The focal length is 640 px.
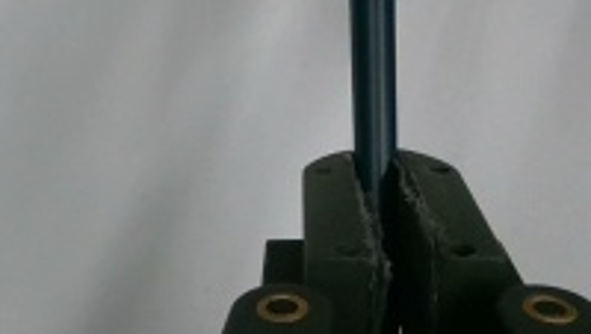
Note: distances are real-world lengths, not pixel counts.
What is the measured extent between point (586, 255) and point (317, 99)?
0.096 m

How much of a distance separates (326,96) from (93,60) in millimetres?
71

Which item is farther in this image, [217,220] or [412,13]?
[412,13]

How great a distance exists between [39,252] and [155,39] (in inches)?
2.81

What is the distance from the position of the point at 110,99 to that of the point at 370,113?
11.7 cm

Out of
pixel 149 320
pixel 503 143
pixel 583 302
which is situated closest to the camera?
pixel 583 302

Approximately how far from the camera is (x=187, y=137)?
7.54 inches

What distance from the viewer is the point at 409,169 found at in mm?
98

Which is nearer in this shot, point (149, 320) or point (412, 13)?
point (149, 320)

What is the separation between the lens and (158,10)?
202 millimetres

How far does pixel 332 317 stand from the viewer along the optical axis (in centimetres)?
7.0

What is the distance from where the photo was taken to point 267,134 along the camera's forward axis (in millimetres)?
194

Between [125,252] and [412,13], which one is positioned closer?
[125,252]

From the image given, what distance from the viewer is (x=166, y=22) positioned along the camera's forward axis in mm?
201

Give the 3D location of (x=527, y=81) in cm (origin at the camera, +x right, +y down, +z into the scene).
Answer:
(7.7, -2.8, 20.9)

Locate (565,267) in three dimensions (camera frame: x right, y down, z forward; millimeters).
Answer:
(82, 31, 192)

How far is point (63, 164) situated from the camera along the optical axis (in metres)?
0.185

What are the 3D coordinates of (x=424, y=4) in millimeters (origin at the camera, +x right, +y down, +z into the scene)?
(43, -54, 213)

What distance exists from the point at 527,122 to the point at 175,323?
0.410 ft

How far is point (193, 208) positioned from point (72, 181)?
3.5 centimetres

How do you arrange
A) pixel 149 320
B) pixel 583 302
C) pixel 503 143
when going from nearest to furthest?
pixel 583 302 → pixel 149 320 → pixel 503 143

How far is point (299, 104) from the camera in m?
0.198

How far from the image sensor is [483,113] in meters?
0.204
